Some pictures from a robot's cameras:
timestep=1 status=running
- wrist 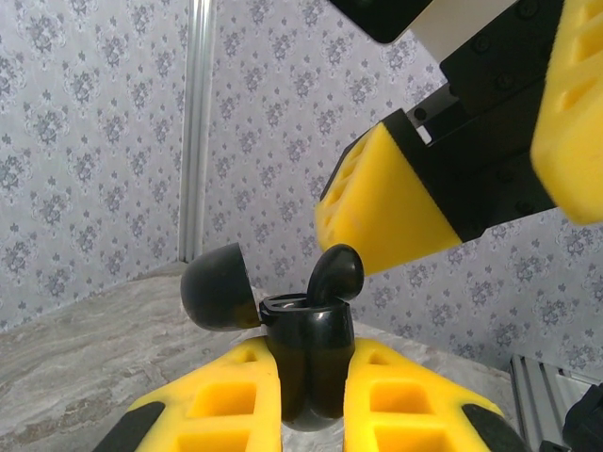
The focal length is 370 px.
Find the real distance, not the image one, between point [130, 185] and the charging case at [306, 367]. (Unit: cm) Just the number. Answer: 73.0
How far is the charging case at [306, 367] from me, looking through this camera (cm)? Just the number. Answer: 7.9
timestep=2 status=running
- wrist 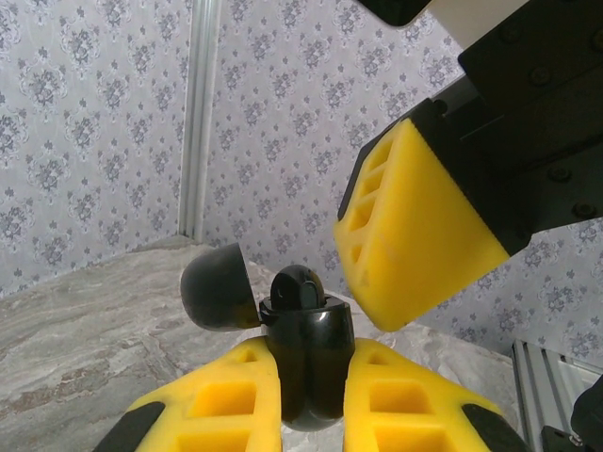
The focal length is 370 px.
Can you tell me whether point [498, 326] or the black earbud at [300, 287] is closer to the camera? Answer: black earbud at [300, 287]
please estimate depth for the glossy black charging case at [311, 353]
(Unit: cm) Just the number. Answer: 8.0
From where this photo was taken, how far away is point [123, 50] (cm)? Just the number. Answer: 62.1
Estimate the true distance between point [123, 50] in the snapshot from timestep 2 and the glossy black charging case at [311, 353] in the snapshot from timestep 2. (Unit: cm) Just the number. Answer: 70.1
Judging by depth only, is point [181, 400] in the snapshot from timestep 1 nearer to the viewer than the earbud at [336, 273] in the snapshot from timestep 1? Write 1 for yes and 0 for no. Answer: 1
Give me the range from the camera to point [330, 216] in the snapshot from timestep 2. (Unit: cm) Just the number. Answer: 74.5
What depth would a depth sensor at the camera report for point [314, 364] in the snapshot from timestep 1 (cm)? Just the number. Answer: 7.9
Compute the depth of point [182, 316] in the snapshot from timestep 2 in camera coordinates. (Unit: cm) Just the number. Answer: 55.8
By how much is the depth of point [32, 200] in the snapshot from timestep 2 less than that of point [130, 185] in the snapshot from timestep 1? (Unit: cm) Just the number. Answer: 17.2
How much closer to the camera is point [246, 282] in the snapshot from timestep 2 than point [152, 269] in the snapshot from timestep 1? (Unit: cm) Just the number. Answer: 74.2
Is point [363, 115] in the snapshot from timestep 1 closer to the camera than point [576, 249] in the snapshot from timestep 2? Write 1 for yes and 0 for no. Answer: 0
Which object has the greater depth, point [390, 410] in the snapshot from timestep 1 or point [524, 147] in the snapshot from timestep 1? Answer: point [524, 147] in the snapshot from timestep 1
